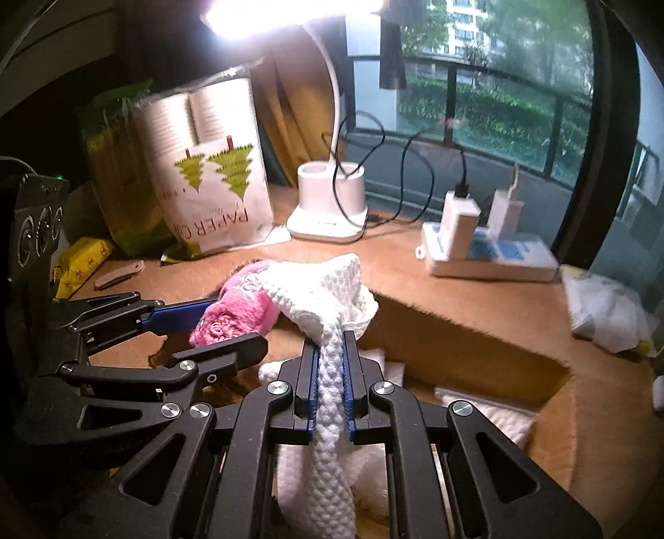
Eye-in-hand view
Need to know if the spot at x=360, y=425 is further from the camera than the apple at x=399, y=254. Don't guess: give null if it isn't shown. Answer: null
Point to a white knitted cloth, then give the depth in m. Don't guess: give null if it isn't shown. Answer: x=328, y=290, 0.124 meters
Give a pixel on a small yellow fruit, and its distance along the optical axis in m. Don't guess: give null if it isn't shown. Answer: null
